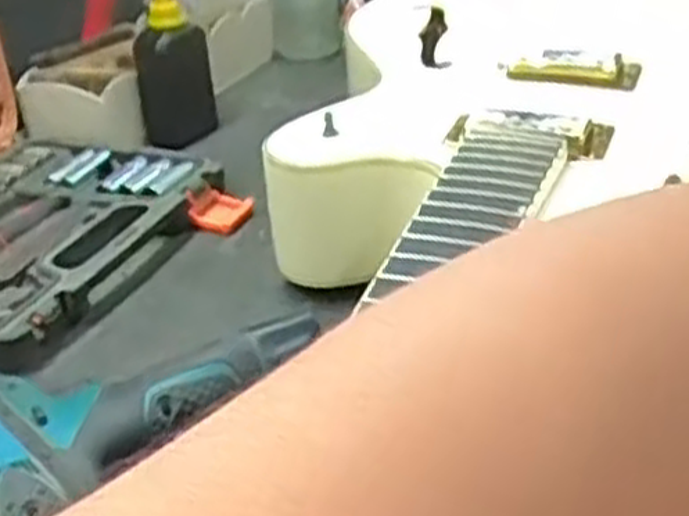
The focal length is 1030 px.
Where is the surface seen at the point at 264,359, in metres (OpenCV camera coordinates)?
(-0.040, 0.051, 0.522)

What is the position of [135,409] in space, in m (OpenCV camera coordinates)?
(-0.100, 0.073, 0.503)

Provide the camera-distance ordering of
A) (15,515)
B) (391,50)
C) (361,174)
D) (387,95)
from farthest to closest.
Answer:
(391,50)
(387,95)
(361,174)
(15,515)

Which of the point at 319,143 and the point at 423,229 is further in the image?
the point at 319,143

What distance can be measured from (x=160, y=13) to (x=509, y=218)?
45.4 cm

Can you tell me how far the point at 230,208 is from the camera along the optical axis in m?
0.75

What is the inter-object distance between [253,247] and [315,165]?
0.13 metres

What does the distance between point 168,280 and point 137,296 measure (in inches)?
0.88

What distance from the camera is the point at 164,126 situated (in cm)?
87.0

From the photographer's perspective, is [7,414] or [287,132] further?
[287,132]

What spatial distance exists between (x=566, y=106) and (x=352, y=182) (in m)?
0.17

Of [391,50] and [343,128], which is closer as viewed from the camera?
[343,128]

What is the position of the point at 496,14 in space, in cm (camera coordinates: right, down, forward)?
(14.6, -23.3, 98.1)

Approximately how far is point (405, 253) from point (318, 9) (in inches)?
24.57

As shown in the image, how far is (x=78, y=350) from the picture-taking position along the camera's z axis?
2.055ft

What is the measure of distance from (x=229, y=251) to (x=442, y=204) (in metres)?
0.23

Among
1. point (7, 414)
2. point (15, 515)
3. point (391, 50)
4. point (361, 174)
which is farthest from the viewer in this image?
point (391, 50)

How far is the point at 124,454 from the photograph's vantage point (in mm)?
494

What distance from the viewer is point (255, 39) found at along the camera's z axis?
100.5 cm

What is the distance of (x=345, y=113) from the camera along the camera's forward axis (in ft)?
2.08

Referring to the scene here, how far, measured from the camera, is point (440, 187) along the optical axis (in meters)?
0.53

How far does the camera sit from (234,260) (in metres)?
0.70

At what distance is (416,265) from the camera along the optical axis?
477mm
